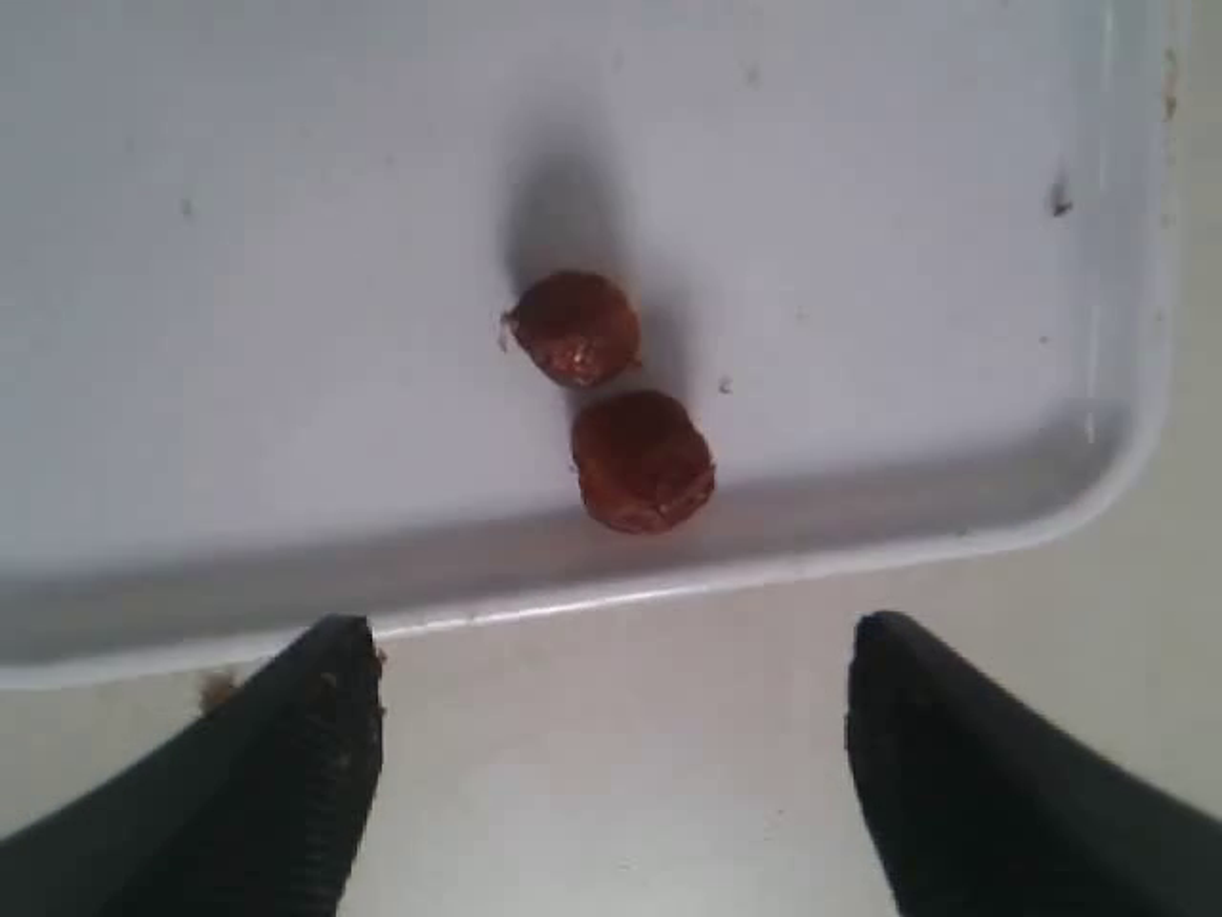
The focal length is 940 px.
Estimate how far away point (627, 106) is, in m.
0.173
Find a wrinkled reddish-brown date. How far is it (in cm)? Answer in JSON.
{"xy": [642, 459], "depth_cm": 17.1}
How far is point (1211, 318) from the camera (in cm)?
19.7
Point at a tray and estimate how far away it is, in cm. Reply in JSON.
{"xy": [884, 220], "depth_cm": 18.4}
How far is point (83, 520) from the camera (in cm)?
18.8
